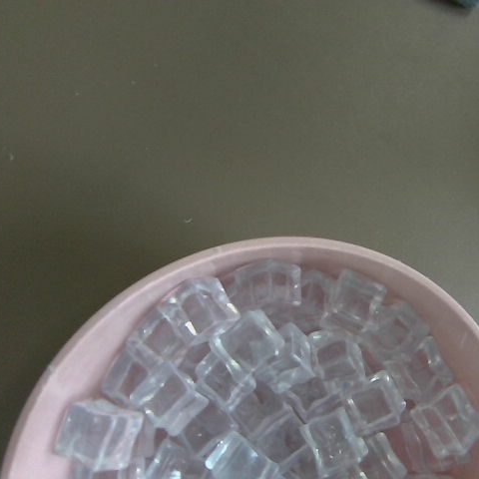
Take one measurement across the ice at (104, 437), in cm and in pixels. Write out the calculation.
Real span ≈ 3.0 cm
Edges: (63, 422), (132, 447)
Span in pixels = √((132 - 63)² + (447 - 422)²) = 73 px
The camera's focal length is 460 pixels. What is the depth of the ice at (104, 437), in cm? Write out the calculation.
Distance = focal length × real span / span in pixels = 460 × 3.0 / 73 = 18.9 cm
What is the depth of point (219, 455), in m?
0.214
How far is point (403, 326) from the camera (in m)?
0.214
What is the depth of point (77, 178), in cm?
24.8
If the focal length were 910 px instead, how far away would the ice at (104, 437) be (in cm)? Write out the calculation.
Distance = focal length × real span / span in pixels = 910 × 3.0 / 73 = 37.4 cm
